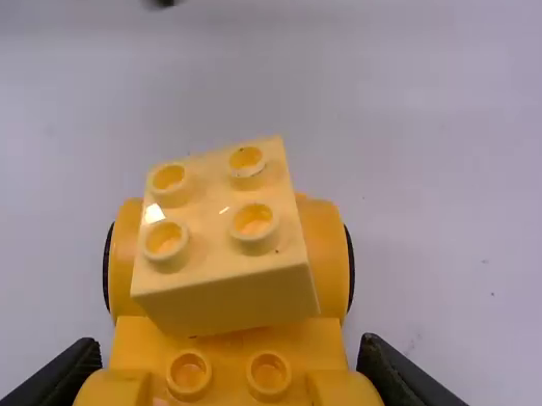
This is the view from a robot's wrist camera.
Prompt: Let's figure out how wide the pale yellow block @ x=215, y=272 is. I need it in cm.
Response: 3.1 centimeters

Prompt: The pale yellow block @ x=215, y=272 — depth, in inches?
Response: 2.8 inches

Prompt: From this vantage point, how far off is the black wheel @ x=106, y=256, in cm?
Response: 9.9 centimeters

